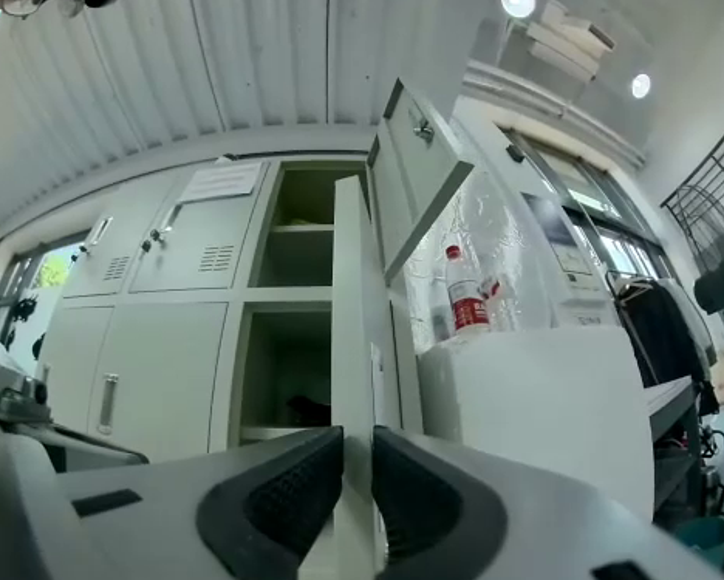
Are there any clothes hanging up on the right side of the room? Yes, there are.
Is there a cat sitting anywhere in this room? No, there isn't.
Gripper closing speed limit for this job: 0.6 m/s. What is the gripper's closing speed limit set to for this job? 0.6 m/s
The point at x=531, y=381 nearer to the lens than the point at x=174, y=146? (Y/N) Y
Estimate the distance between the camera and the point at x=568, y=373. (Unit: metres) 0.296
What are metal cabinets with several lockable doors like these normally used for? They are normally used for storing personal belongings or supplies securely.
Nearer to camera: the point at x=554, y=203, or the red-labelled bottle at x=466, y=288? red-labelled bottle at x=466, y=288
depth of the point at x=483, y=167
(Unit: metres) 1.551
